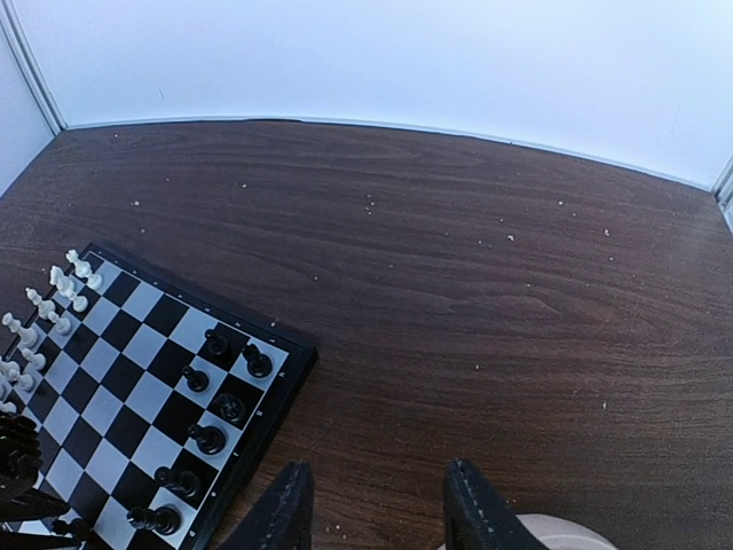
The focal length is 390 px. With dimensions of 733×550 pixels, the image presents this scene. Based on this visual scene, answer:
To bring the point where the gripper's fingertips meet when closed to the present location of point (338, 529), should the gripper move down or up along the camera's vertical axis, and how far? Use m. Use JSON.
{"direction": "down", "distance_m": 0.107}

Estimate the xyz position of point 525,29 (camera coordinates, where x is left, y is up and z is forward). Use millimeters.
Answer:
(-171, 272, 354)

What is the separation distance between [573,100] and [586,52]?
0.066 metres

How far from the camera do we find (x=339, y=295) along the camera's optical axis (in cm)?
31.5

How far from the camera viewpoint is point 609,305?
0.987 feet

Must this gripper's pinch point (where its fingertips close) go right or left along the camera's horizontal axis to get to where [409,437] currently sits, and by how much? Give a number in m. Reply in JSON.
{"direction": "right", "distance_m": 0.023}

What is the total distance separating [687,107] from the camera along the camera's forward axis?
0.353m

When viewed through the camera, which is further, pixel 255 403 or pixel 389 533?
pixel 255 403

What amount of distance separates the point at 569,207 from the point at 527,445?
25.5 cm

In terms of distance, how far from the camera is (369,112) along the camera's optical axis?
1.589 feet

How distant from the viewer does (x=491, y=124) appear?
45.9cm

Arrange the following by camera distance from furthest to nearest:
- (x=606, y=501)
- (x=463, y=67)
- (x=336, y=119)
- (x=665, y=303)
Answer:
(x=336, y=119) → (x=463, y=67) → (x=665, y=303) → (x=606, y=501)

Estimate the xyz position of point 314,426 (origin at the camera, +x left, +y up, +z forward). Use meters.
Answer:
(0.039, -0.105, 0.250)

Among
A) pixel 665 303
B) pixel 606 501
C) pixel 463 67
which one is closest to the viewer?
pixel 606 501

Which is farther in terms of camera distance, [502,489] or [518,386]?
[518,386]

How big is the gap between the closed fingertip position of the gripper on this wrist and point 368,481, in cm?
15.7

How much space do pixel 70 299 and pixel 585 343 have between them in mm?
464

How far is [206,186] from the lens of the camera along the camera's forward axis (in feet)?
1.331

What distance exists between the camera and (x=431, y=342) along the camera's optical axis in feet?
0.943

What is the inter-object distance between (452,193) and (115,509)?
0.405 metres

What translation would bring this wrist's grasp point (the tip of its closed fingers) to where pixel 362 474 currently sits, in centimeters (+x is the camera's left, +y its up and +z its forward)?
(0.8, -7.7, 13.8)

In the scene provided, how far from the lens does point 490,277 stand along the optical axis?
32.1 cm

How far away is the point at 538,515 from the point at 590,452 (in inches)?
2.48

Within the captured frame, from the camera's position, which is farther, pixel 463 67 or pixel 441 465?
pixel 463 67

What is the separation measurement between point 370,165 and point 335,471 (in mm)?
309

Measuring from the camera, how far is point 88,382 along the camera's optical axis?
24.7 centimetres

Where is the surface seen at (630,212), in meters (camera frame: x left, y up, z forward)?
(-0.294, 0.068, 0.372)
